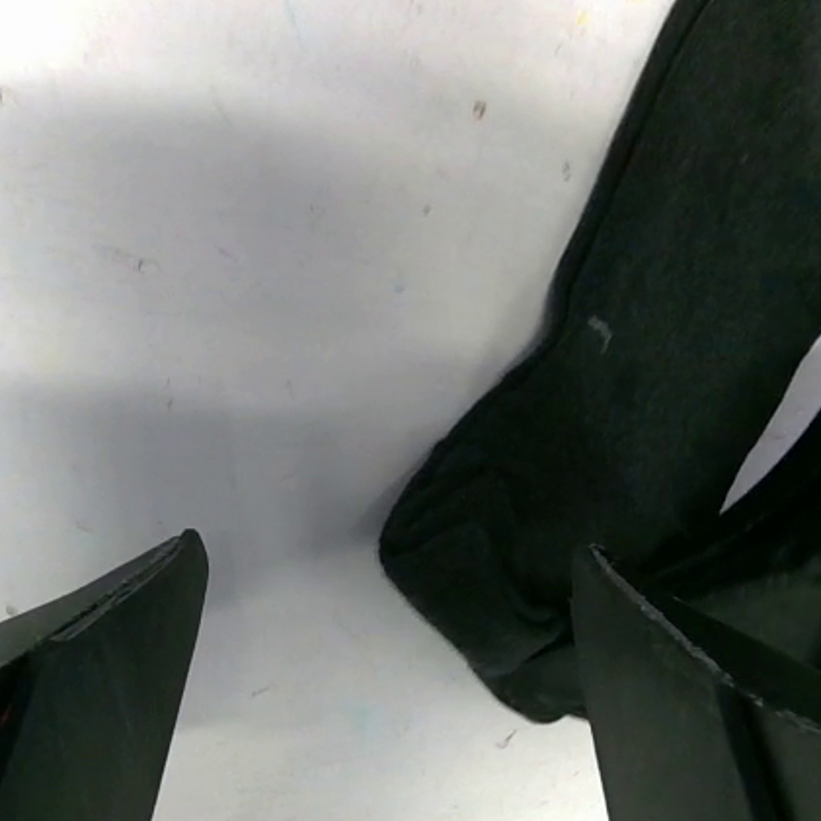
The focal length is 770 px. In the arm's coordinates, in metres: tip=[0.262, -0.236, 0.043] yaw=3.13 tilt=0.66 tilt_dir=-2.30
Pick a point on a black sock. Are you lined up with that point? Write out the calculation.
Black sock: pixel (745, 199)
Spot straight below the gripper: (324, 490)
Error right in the image ~ 0.107 m
Error up in the image ~ 0.063 m
Image right, in the arm's axes = (cos(yaw), sin(yaw)) = (cos(3.13), sin(3.13)) = (-1.000, 0.012)
Image up, in the arm's axes = (-sin(yaw), cos(yaw)) = (-0.012, -1.000)
Move = error right * image right + error up * image up = 0.107 * (-1.000, 0.012) + 0.063 * (-0.012, -1.000) = (-0.108, -0.062) m
Target = tip + move = (0.262, -0.236) + (-0.108, -0.062) = (0.154, -0.298) m
Distance to move = sqrt((-0.108)**2 + (-0.062)**2) = 0.125 m
Lined up (within 0.02 m)? 0.125 >= 0.02, so no
